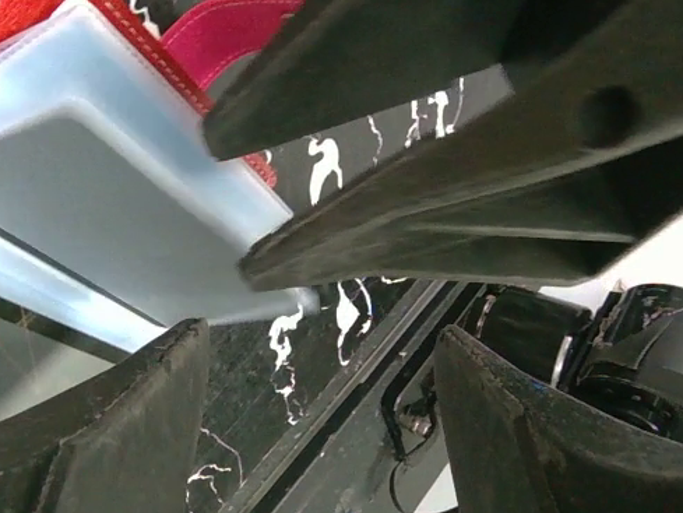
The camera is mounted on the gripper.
**Which of these two is further from the camera: the surface at x=584, y=210, the light blue credit card near x=98, y=208?**
the light blue credit card near x=98, y=208

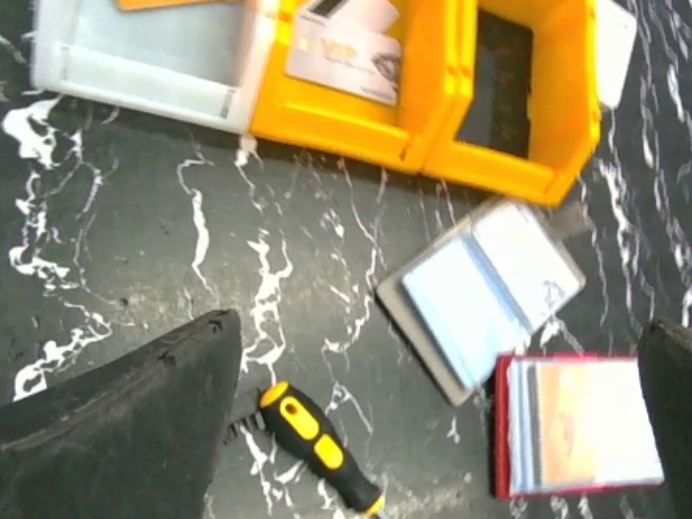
**Which of these two is further from the camera: the surface at x=368, y=434, the surface at x=58, y=494?**
the surface at x=368, y=434

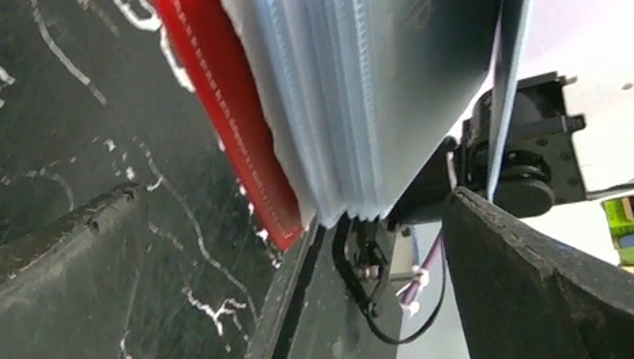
**Which of these two is further from the camera: the surface at x=70, y=290, the surface at x=534, y=124?**
the surface at x=534, y=124

